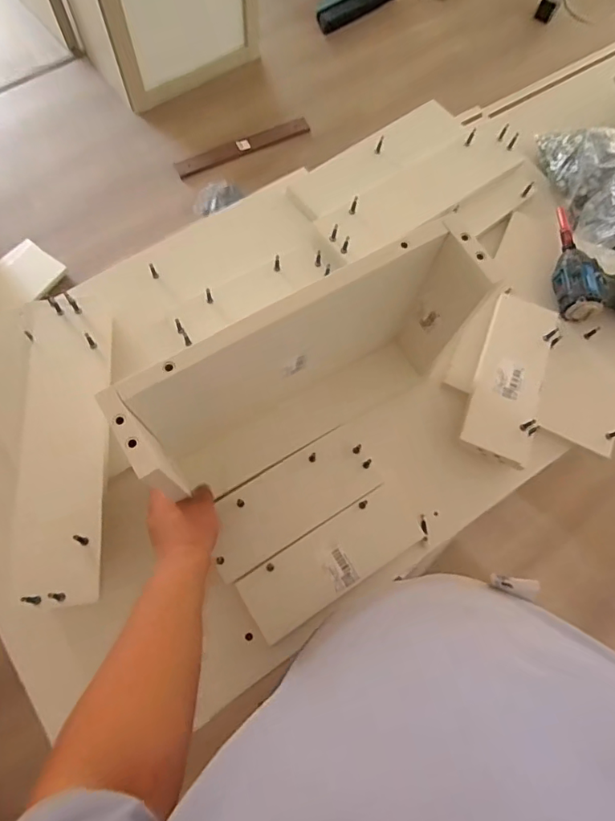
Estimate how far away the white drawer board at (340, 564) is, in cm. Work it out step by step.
Opposite edges: (251, 616), (410, 509)
Actual size ≈ 23.9 cm
Size in the image = √((410 - 251)² + (616 - 509)²) = 192 px
Focal length ≈ 510 px
Distance from the camera = focal length × actual size / size in the image = 510 × 23.9 / 192 = 63.5 cm
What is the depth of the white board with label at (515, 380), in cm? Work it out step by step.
Opposite edges: (530, 302), (494, 455)
Actual size ≈ 21.3 cm
Size in the image = √((530 - 494)² + (455 - 302)²) = 157 px
Distance from the camera = focal length × actual size / size in the image = 510 × 21.3 / 157 = 69.2 cm
